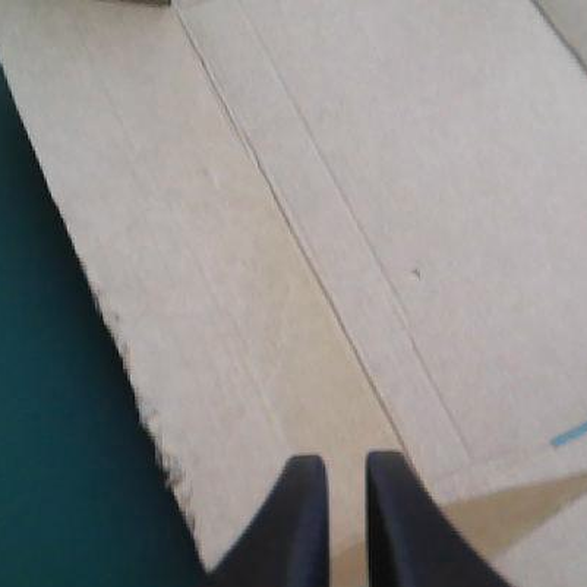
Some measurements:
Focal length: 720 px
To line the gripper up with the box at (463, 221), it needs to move 5.8 cm to the right.
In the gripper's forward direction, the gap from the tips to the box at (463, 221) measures 22.8 cm.
